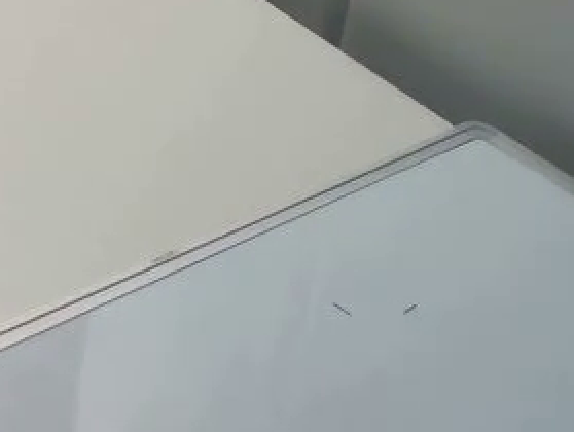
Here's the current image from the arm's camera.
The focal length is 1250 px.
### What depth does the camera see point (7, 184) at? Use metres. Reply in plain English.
Point (7, 184) lies at roughly 0.784 m from the camera.

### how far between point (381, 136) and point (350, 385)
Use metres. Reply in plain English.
The straight-line distance between point (381, 136) and point (350, 385) is 0.271 m.

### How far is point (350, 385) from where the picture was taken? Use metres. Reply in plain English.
The camera sees point (350, 385) at a depth of 0.675 m.

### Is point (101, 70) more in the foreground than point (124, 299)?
no

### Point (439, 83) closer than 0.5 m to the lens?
no

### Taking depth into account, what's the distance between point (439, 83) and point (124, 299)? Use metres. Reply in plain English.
Going straight from point (439, 83) to point (124, 299) covers 0.386 m.

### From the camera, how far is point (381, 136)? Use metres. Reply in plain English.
Measured from the camera, point (381, 136) is 0.898 m away.

